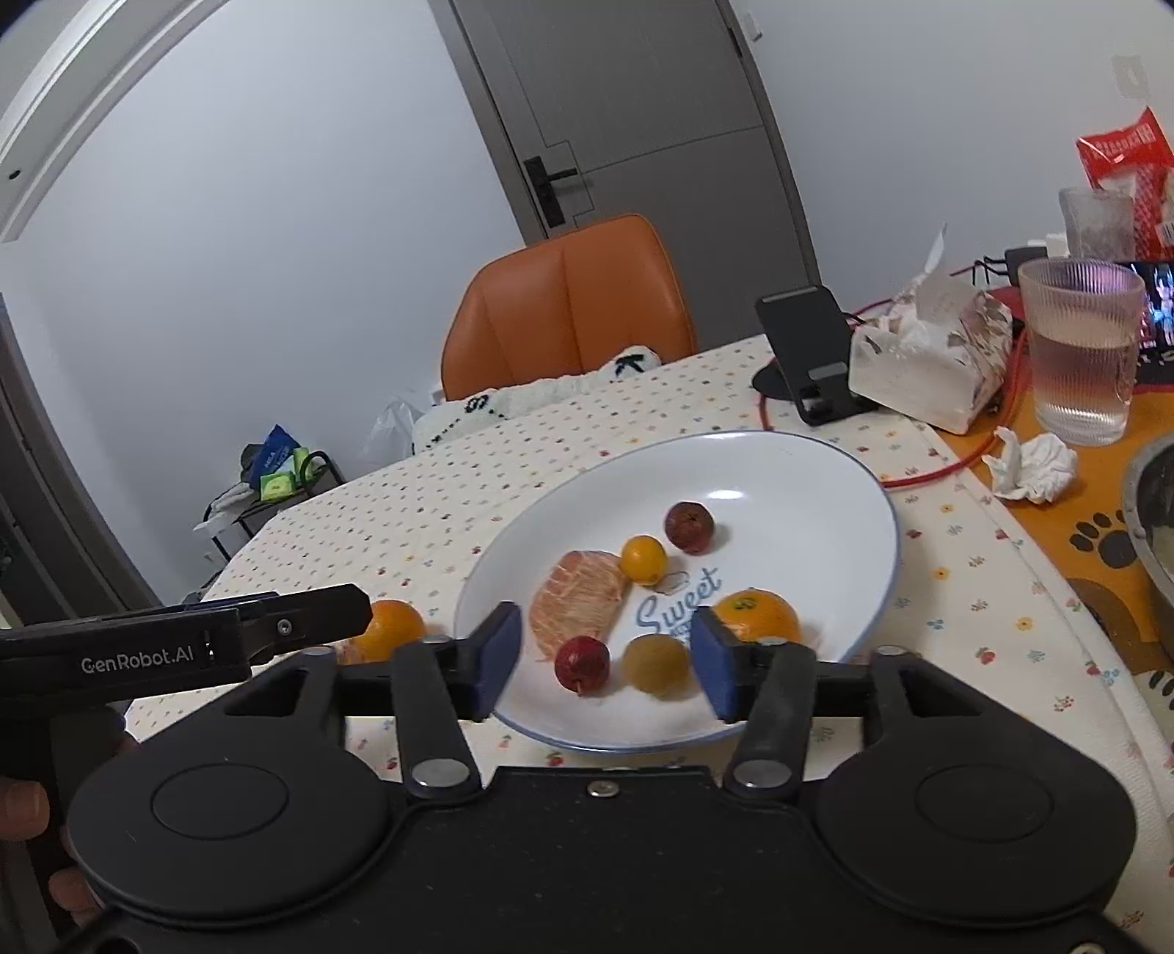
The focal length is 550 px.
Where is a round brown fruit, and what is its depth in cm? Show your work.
Pixel: (687, 525)
Endpoints: (667, 512), (711, 539)
Size in the image = sqrt((711 - 667)**2 + (539 - 512)**2) = 52 px
Physical size ~ 2.6 cm
Depth = focal length * physical size / size in the image = 550 * 2.6 / 52 = 27.5 cm
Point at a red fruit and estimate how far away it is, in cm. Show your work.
Pixel: (580, 664)
Endpoints: (554, 664), (609, 664)
Size in the image = 609 - 554 = 55 px
Physical size ~ 2.2 cm
Depth = focal length * physical size / size in the image = 550 * 2.2 / 55 = 22.0 cm
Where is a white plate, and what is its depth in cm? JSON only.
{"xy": [805, 518], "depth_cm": 25.7}
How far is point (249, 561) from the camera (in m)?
0.53
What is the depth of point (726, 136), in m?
1.43
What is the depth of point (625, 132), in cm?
142.2
